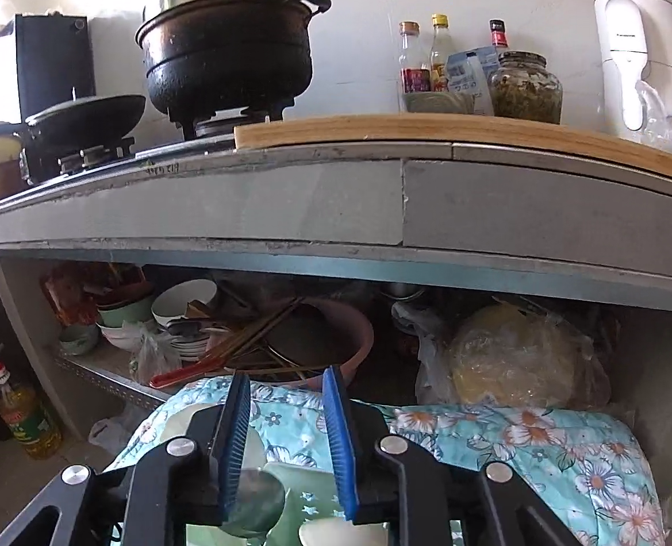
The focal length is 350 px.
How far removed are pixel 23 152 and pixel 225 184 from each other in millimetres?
881

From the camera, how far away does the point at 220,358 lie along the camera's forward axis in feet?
1.677

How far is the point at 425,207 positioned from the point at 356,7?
26.92 inches

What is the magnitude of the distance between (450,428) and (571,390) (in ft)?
0.661

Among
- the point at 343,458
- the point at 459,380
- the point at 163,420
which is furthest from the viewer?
the point at 459,380

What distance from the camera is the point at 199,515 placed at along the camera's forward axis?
5.5 cm

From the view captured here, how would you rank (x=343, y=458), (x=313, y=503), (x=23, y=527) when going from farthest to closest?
(x=313, y=503) → (x=343, y=458) → (x=23, y=527)

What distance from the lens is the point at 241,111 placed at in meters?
0.514

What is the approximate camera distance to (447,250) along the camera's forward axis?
0.734 feet

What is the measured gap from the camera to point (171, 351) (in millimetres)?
615

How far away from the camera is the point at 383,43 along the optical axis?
0.647 metres

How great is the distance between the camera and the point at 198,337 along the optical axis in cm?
62.5

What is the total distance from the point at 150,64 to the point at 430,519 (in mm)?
581

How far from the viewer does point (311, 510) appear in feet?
0.559

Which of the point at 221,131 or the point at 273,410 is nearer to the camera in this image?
the point at 273,410

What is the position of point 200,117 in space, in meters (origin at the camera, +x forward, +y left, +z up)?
(0.457, 0.191, 0.233)

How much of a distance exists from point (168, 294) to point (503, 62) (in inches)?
31.28

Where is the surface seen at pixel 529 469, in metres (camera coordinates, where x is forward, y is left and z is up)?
(0.270, -0.199, -0.185)

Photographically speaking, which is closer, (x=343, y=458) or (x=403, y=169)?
(x=343, y=458)

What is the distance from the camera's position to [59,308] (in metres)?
0.744

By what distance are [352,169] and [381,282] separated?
54.1 cm

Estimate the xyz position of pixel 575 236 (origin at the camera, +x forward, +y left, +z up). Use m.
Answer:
(0.190, -0.157, 0.026)

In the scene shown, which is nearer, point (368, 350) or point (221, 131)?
point (221, 131)
